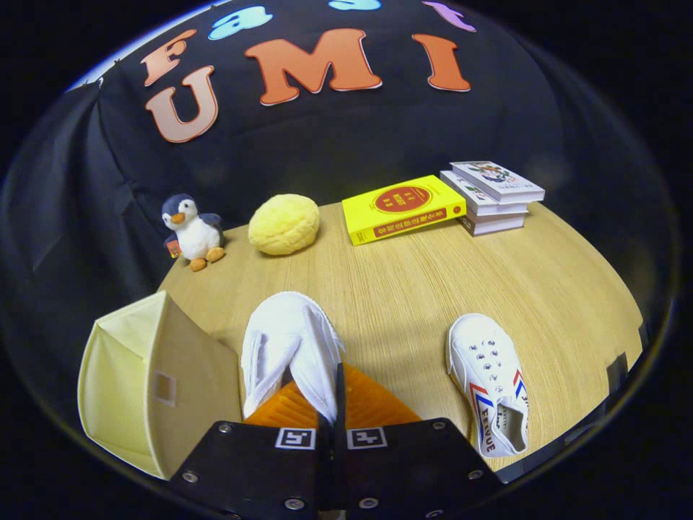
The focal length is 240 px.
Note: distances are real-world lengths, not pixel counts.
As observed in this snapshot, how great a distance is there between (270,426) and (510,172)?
29.60 inches

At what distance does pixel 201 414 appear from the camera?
158mm

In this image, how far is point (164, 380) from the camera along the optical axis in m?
0.139

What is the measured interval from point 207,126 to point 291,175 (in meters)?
0.351

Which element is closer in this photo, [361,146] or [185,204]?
[185,204]

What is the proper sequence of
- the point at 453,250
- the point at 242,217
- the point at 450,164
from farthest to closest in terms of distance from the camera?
1. the point at 242,217
2. the point at 450,164
3. the point at 453,250

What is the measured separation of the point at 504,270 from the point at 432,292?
16.2 cm

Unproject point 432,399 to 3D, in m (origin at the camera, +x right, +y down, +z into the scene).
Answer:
(0.110, 0.193, 0.229)

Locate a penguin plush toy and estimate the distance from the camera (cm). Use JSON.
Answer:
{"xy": [192, 231], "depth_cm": 51.5}

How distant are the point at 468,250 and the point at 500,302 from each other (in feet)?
0.482

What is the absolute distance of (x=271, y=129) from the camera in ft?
1.859

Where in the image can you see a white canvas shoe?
(287, 339)

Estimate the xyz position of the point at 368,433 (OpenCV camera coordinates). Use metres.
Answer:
(0.009, 0.071, 0.062)

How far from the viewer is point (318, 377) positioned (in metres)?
0.110

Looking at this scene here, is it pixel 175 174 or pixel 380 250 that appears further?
pixel 175 174

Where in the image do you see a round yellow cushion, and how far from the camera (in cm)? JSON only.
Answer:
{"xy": [284, 224], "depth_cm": 46.1}

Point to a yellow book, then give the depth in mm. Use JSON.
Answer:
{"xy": [403, 208], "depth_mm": 492}

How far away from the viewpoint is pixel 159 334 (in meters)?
0.167

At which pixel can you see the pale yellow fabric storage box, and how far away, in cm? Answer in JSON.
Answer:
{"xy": [150, 383], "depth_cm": 11.8}

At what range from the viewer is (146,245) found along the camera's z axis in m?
0.734

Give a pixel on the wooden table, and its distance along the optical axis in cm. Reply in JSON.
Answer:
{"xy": [424, 281], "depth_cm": 39.1}

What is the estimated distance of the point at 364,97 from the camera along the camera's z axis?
50.2 cm

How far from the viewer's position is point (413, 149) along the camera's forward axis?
1.998 ft
